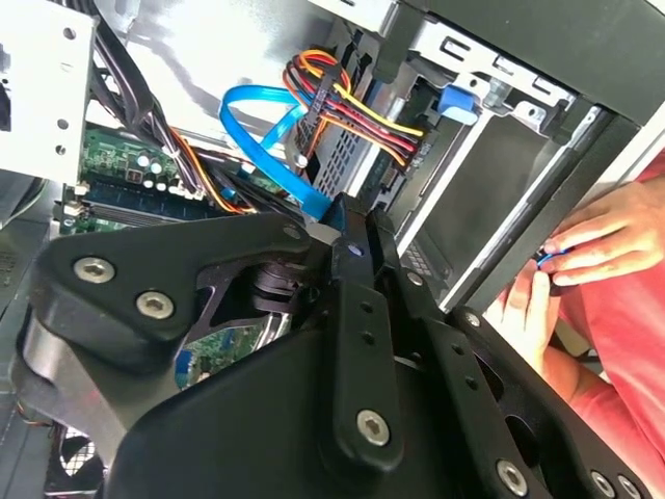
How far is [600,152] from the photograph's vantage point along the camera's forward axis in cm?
18.8

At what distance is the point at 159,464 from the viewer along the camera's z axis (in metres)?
0.05

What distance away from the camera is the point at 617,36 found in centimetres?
15.6

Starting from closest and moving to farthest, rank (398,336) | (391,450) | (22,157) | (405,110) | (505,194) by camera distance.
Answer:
(391,450), (398,336), (22,157), (405,110), (505,194)

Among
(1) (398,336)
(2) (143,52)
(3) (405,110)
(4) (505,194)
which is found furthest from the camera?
(2) (143,52)

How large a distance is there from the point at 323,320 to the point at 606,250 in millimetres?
440

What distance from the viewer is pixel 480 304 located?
0.24 metres

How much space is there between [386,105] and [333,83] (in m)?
0.03

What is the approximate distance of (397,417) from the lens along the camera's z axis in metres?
0.07

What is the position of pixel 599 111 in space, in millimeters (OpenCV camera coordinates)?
(120, -61, 182)

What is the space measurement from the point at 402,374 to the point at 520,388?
0.03 meters

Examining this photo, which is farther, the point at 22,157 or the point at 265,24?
the point at 265,24

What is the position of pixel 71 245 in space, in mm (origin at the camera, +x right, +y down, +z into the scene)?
(-45, 0, 71)

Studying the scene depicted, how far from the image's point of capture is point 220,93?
0.995 ft

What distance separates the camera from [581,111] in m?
0.18

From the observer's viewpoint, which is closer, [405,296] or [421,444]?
[421,444]

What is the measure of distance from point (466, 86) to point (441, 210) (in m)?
0.13

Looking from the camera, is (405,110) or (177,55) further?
(177,55)

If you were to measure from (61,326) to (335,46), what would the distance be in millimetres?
259

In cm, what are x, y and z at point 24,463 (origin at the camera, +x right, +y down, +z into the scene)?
(-24.5, 17.3, 32.7)

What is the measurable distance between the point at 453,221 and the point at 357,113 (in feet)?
0.43

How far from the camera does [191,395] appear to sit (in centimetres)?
6.2

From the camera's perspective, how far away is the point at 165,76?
0.29 metres
